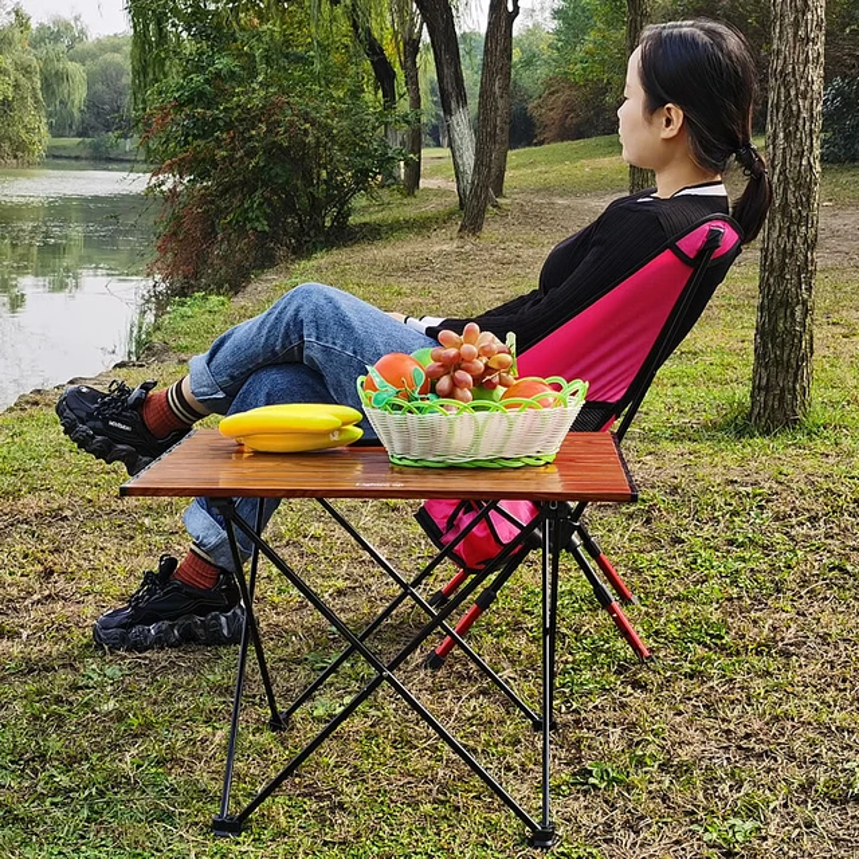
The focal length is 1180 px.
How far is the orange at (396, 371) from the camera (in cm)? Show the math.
Edges: (365, 380), (429, 384)
Real size ≈ 12.0 cm
Size in the image = sqrt((429 - 365)^2 + (384 - 380)^2) = 64 px
Distance = focal length * real size / size in the image = 1180 * 12.0 / 64 = 221.2 cm
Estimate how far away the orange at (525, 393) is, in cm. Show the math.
Edges: (501, 397), (557, 396)
Real size ≈ 10.3 cm
Size in the image = sqrt((557 - 501)^2 + (397 - 396)^2) = 56 px
Distance = focal length * real size / size in the image = 1180 * 10.3 / 56 = 217.0 cm
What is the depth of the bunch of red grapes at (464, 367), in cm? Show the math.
Edges: (424, 368), (514, 368)
Real size ≈ 16.3 cm
Size in the image = 514 - 424 = 90 px
Distance = focal length * real size / size in the image = 1180 * 16.3 / 90 = 213.7 cm
